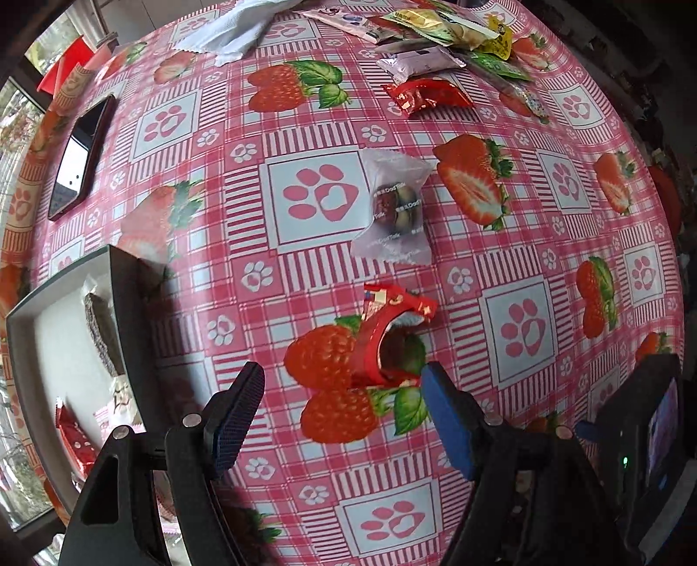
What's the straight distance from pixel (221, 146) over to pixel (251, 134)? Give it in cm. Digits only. 2.4
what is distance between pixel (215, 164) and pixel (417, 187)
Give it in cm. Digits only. 14.2
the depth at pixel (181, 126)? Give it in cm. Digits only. 16.7
